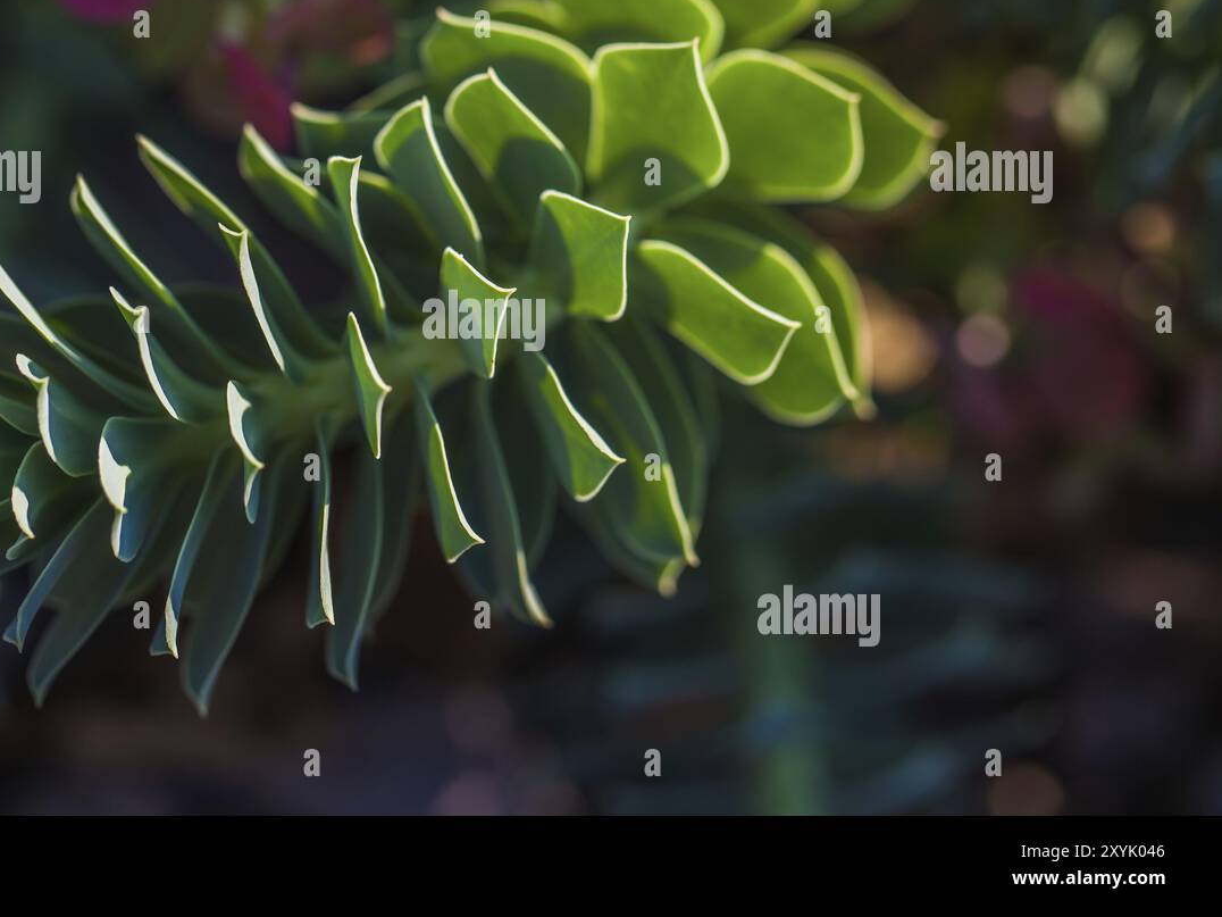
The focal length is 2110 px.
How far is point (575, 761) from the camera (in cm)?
38.2
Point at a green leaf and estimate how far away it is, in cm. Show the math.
Position in the image: (234, 591)
Edges: (187, 694), (291, 458)
Apparent span = √((291 - 187)² + (694 - 458)²) = 258 px
Actual span ≈ 3.3 cm
Distance from the camera = focal length × actual span / apparent span = 2110 × 3.3 / 258 = 27.0 cm
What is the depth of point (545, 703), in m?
0.40
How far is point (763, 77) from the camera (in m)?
0.28
